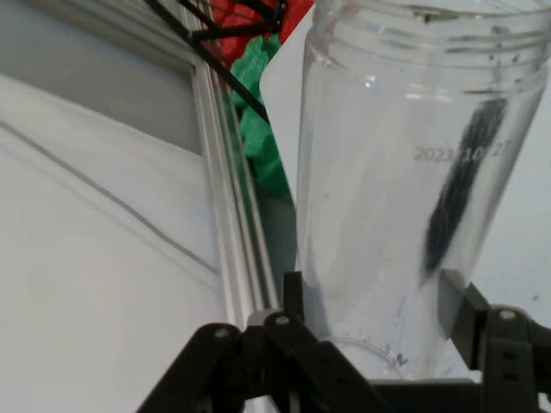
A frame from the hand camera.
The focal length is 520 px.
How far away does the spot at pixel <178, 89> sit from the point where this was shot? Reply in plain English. The estimated depth of the spot at pixel <178, 89> from the camera is 43 inches.
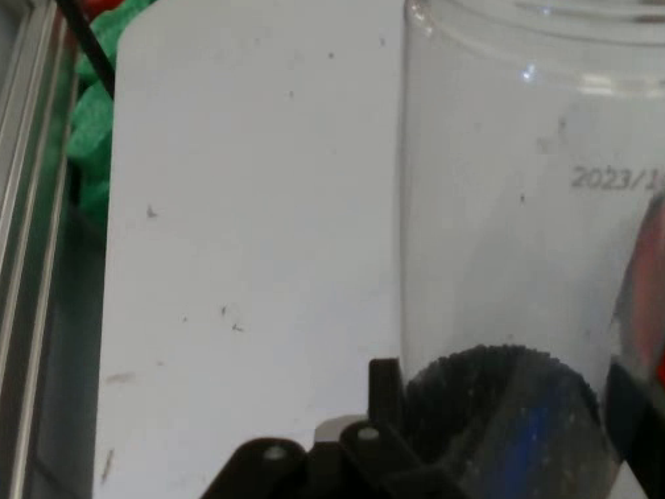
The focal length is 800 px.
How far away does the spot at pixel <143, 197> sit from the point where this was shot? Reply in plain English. The estimated depth of the spot at pixel <143, 197> from the camera is 22 inches.
